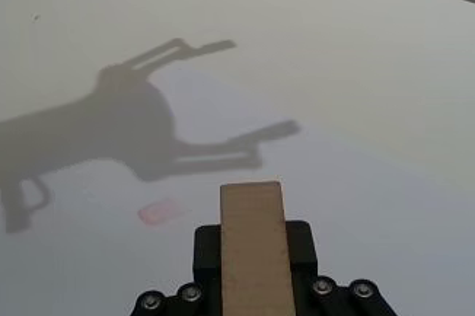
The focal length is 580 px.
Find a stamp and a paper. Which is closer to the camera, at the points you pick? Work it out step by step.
Stamp: at (254, 252), depth ≈ 14.9 cm
Paper: at (385, 168), depth ≈ 27.8 cm
Compare the depths: 14.9 < 27.8
Answer: stamp
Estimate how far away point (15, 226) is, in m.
0.253
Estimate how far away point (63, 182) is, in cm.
27.3
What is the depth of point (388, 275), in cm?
22.8
